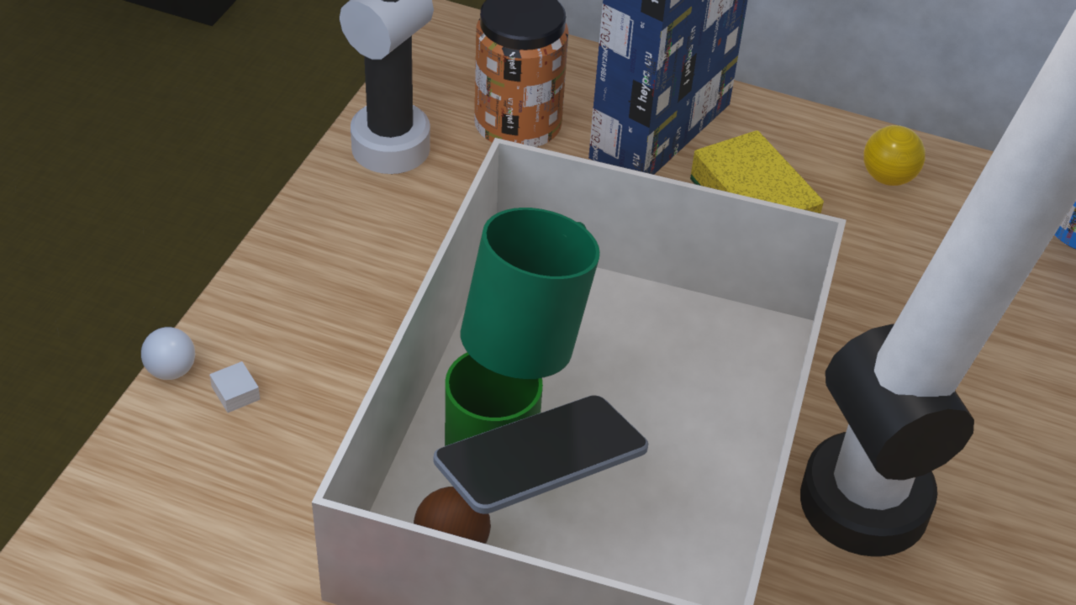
Determine whether the jar seen at [520, 70] is positioned at a distance of less than 2 meters from the camera. Yes.
Determine whether the surface at [747, 78] is positioned at a distance of less than 4 meters from the camera. Yes.
Determine whether the phone seen at [539, 454] is positioned at a distance of less than 2 meters from the camera. Yes.
Determine whether the ball seen at [894, 155] is positioned at a distance of less than 2 meters from the camera. Yes.
Determine whether the block seen at [234, 386] is positioned at a distance of less than 0.7 meters from the camera. No.
